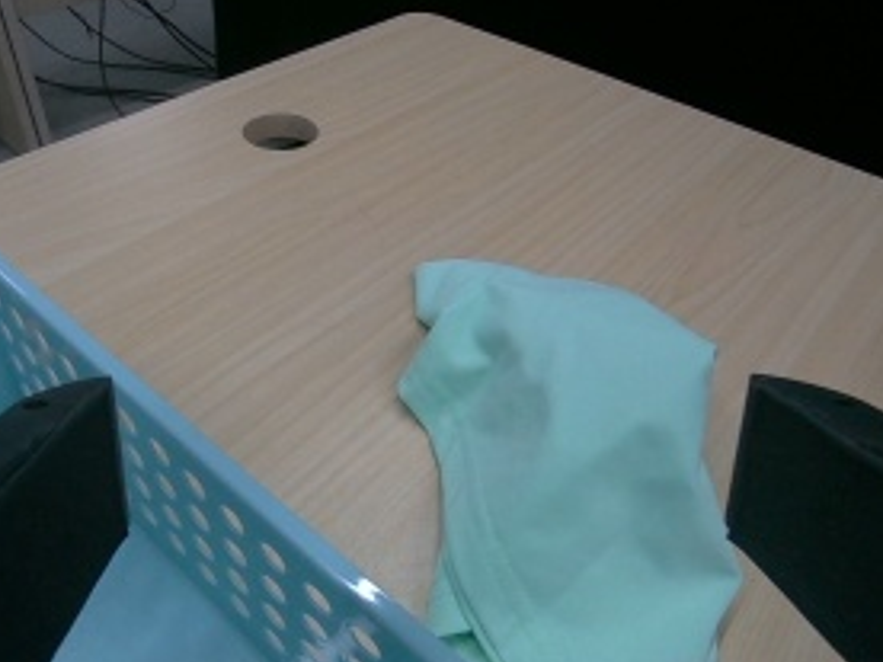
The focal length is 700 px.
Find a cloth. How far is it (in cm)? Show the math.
Position in the image: (558, 378)
Endpoints: (443, 509), (710, 478)
Span in the image = √((710 − 443)² + (509 − 478)²) = 269 px
Real span ≈ 8.7 cm
Distance from the camera = focal length × real span / span in the image = 700 × 8.7 / 269 = 22.6 cm
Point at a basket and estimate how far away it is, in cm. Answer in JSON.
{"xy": [238, 638], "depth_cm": 22.0}
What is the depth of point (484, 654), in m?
0.220
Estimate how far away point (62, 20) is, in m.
2.156
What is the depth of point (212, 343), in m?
0.315
